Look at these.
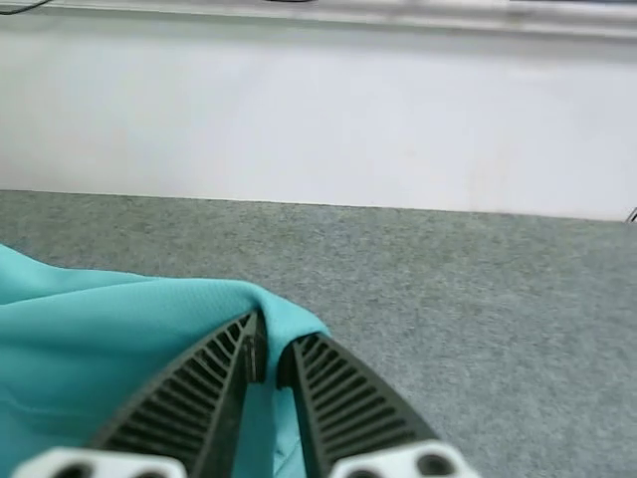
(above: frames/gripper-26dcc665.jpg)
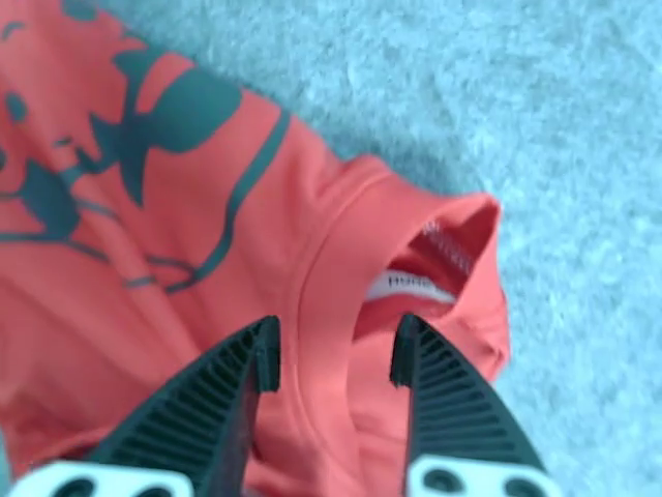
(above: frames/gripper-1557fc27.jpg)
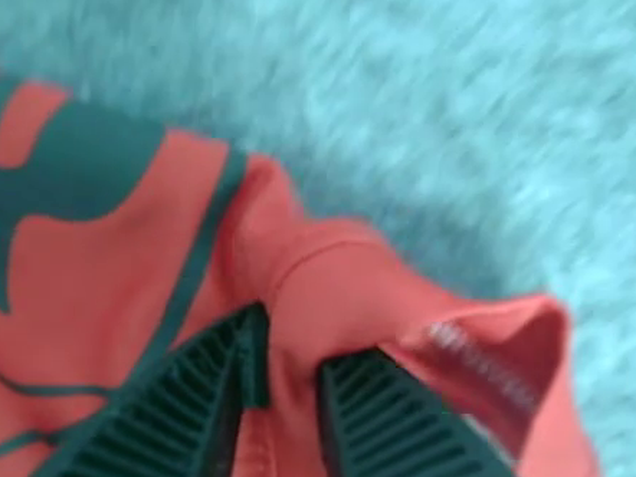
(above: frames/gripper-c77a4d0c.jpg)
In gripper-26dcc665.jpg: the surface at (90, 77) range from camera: 507 mm
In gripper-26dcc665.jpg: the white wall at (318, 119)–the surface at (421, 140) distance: 126 mm
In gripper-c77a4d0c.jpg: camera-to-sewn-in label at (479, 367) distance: 121 mm
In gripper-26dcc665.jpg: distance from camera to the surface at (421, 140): 544 mm
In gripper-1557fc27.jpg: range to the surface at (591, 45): 153 mm
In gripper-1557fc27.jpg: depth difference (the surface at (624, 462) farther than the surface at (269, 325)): 41 mm
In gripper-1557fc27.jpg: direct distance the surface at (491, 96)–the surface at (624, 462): 132 mm
